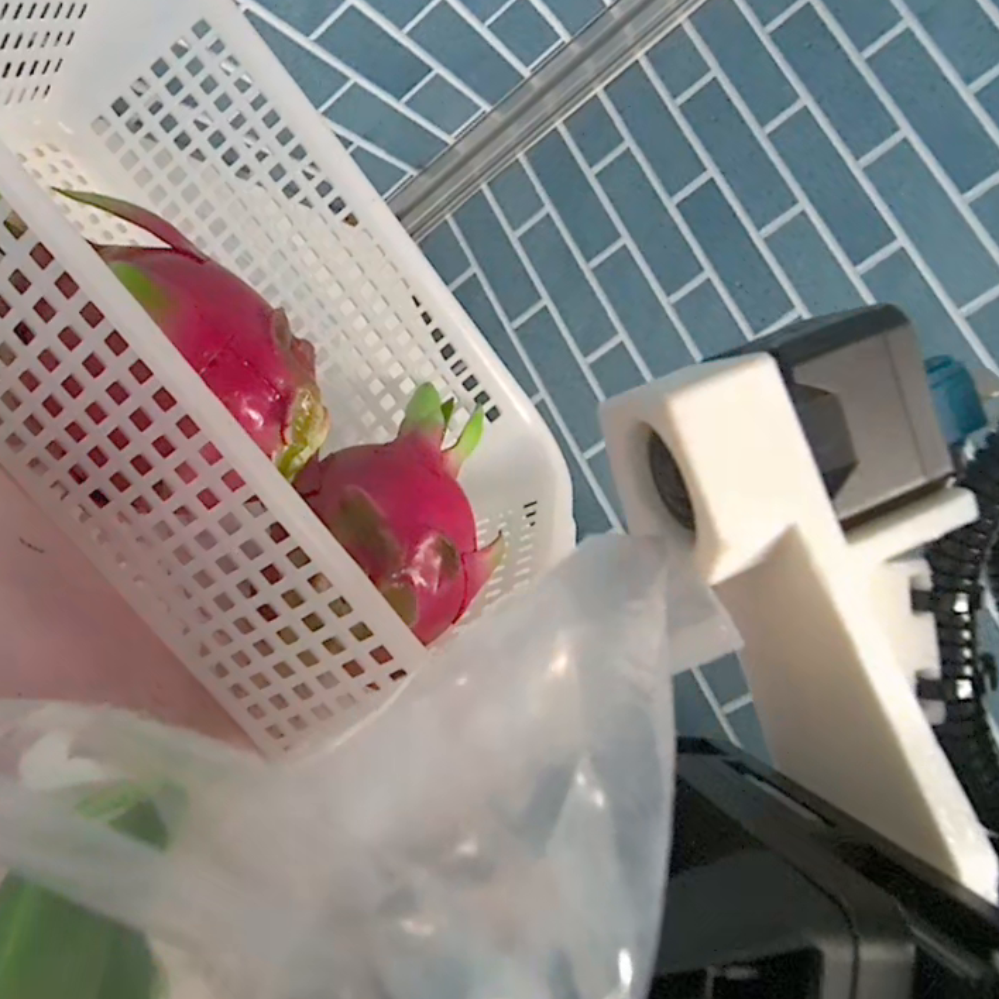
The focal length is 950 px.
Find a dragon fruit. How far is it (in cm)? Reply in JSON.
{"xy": [390, 501], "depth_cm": 37.2}
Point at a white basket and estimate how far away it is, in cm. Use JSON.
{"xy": [33, 48], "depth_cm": 42.4}
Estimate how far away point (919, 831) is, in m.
0.133
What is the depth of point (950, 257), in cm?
65.6
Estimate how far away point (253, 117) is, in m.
0.487
